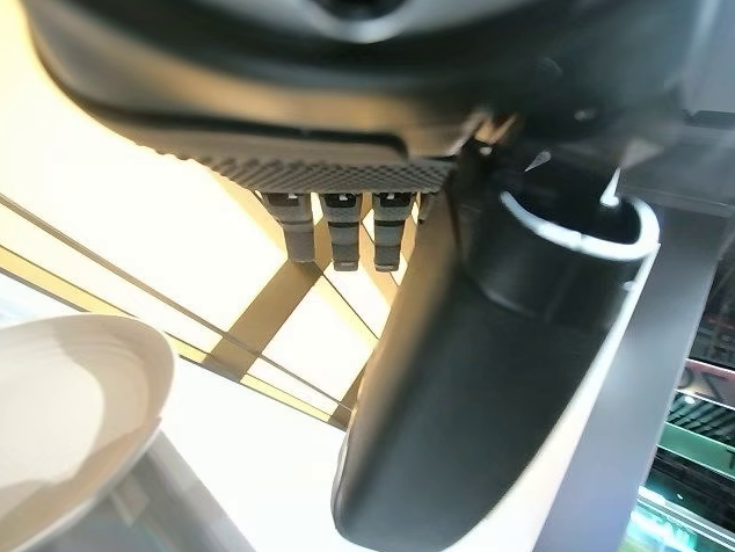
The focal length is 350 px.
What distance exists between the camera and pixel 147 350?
273 millimetres

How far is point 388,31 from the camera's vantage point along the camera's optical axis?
0.131ft

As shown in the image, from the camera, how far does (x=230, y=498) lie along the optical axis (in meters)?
0.274

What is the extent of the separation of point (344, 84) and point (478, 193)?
0.077 ft

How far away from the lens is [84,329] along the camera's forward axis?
0.959 ft

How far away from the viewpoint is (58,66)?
0.048m

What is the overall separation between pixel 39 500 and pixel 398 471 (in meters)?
0.217

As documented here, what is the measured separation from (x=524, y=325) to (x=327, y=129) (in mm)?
40

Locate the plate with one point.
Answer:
(67, 404)

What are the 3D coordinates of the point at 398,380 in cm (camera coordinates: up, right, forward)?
(-1.9, 0.5, 6.3)

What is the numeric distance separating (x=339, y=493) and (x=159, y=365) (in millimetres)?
223

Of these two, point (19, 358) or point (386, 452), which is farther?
point (19, 358)

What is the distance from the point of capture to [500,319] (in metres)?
0.049

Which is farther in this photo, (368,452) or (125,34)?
(368,452)

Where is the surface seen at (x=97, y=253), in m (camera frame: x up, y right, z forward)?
(0.032, -0.400, 0.546)

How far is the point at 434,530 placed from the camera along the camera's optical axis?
0.243 ft

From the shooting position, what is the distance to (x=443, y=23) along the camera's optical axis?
0.126 feet

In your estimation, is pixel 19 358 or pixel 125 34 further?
pixel 19 358
